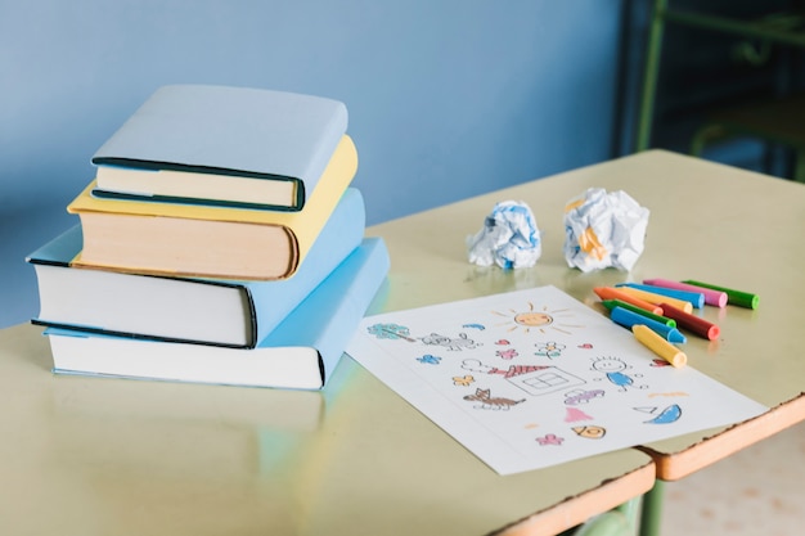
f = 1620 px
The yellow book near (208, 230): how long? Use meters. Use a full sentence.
The length of the yellow book near (208, 230) is about 0.2 meters.
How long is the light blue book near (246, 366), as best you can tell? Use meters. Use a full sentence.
The length of the light blue book near (246, 366) is about 0.3 meters.
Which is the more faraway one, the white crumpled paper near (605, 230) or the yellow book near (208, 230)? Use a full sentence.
Between the white crumpled paper near (605, 230) and the yellow book near (208, 230), the object deeper in the scene is the white crumpled paper.
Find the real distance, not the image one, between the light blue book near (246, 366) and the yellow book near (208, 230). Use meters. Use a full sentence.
From the light blue book near (246, 366) to the yellow book near (208, 230) it is 0.1 meters.
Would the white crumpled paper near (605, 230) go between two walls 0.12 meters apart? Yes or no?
yes
